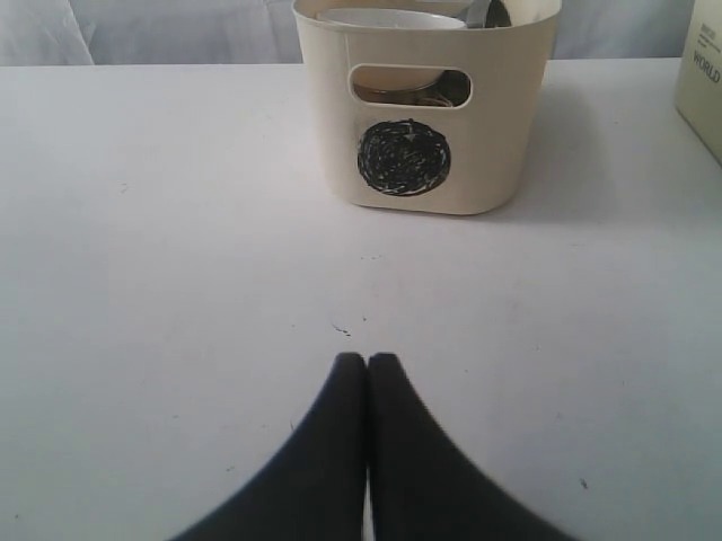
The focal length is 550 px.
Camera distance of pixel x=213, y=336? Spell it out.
Thirty-four centimetres

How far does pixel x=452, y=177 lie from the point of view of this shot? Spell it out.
Thirty-nine centimetres

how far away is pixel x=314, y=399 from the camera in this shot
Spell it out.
Thirty centimetres

